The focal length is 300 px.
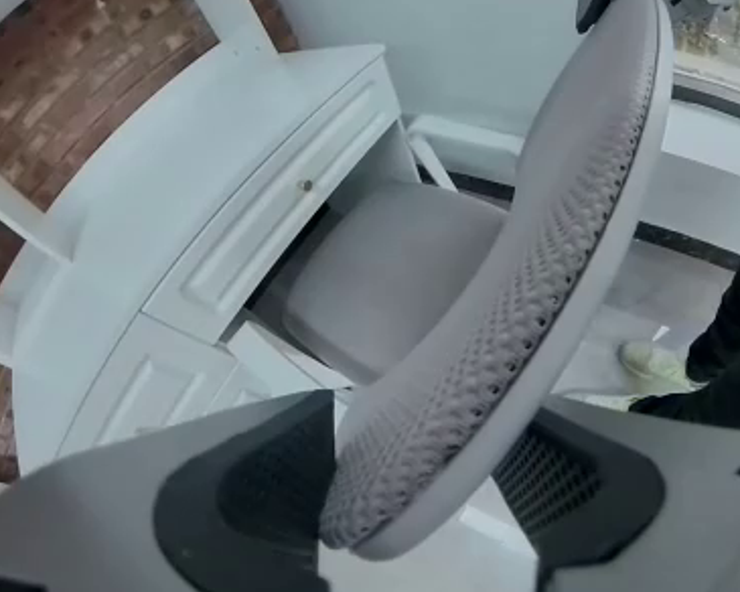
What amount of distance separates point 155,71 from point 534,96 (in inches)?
43.46

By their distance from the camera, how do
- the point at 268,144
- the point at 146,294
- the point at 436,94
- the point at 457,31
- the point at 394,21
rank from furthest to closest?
the point at 436,94 > the point at 394,21 > the point at 457,31 > the point at 268,144 > the point at 146,294

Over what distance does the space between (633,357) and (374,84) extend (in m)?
0.98

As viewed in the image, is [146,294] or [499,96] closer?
[146,294]

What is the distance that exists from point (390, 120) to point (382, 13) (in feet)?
1.43

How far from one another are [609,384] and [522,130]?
2.665ft

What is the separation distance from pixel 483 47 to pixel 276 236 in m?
0.71

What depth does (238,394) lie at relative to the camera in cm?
59.0

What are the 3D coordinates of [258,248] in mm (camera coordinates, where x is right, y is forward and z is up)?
(-184, 487, 74)

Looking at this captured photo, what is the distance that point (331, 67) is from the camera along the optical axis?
48.1cm

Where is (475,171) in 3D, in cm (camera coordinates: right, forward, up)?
(40.1, 104.6, 46.9)

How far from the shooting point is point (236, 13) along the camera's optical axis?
0.54 meters

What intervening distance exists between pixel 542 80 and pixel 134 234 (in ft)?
3.16

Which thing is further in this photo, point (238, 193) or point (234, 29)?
point (234, 29)

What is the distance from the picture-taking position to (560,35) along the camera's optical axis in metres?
0.45

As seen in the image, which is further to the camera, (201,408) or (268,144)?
(201,408)

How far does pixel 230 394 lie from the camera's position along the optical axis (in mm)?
573

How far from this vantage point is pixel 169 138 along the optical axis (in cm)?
57.5

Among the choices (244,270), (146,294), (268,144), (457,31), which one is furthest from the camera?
(457,31)

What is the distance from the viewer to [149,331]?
1.295ft

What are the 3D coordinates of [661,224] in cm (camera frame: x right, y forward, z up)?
(97.6, 73.7, 19.8)

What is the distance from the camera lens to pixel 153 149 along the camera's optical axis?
0.59 metres

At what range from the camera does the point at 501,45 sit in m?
0.55
